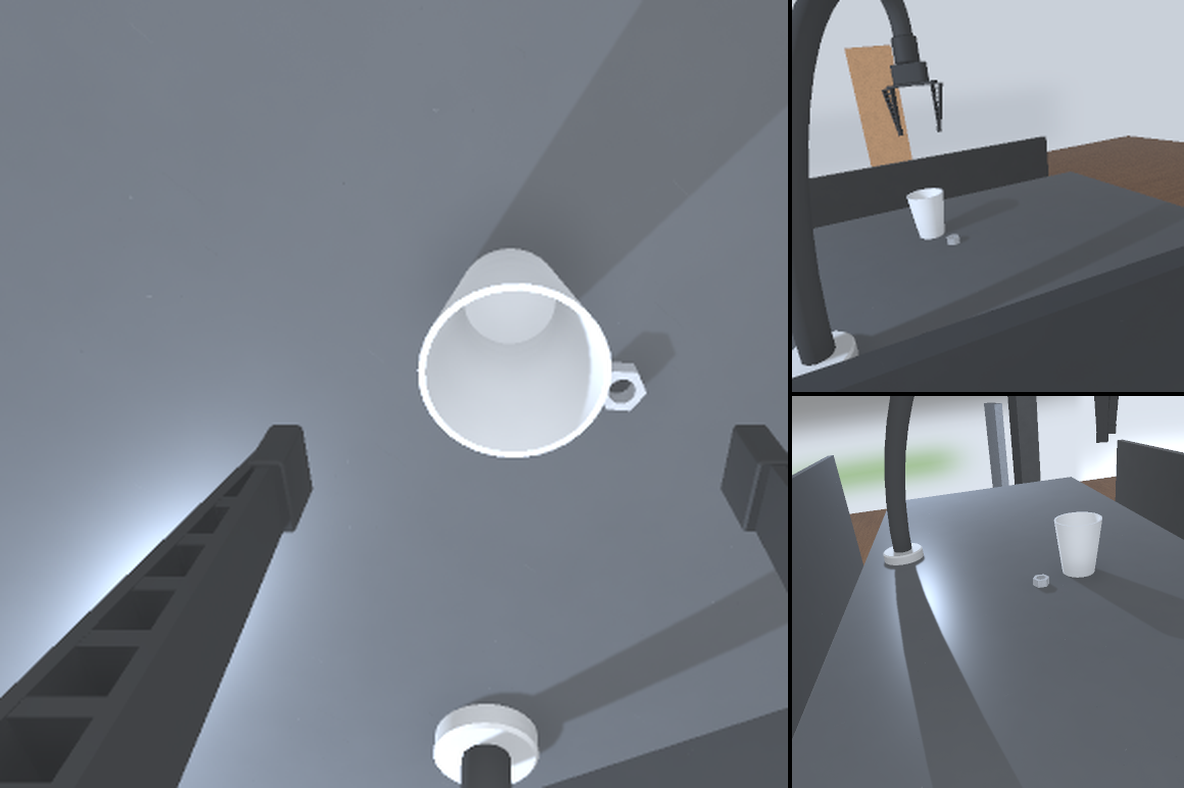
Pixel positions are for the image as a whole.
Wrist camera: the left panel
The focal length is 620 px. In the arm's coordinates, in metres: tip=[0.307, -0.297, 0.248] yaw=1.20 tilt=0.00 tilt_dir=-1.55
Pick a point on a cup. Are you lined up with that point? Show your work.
Cup: at (514, 360)
Where the gripper would land: (502, 217)
Offset right in the image ≈ 0.006 m
Offset up in the image ≈ -0.075 m
Image right, in the arm's axes = (cos(yaw), sin(yaw)) = (cos(1.20), sin(1.20)) = (0.362, 0.932)
Image up, in the arm's axes = (-sin(yaw), cos(yaw)) = (-0.932, 0.362)
Move = offset right * image right + offset up * image up = 0.006 * (0.362, 0.932) + (-0.075) * (-0.932, 0.362) = (0.072, -0.022) m
New position = tip + move = (0.307, -0.297) + (0.072, -0.022) = (0.379, -0.319) m
Distance to move = sqrt(0.072^2 + (-0.022)^2) = 0.075 m
Lined up (within 0.02 m)? 0.075 >= 0.02, so no
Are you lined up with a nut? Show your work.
Nut: at (628, 394)
Where the gripper would land: (502, 217)
Offset right in the image ≈ 0.077 m
Offset up in the image ≈ -0.105 m
Image right, in the arm's axes = (cos(yaw), sin(yaw)) = (cos(1.20), sin(1.20)) = (0.362, 0.932)
Image up, in the arm's axes = (-sin(yaw), cos(yaw)) = (-0.932, 0.362)
Move = offset right * image right + offset up * image up = 0.077 * (0.362, 0.932) + (-0.105) * (-0.932, 0.362) = (0.126, 0.034) m
New position = tip + move = (0.307, -0.297) + (0.126, 0.034) = (0.433, -0.263) m
Distance to move = sqrt(0.126^2 + 0.034^2) = 0.131 m
Lined up (within 0.02 m)? 0.131 >= 0.02, so no
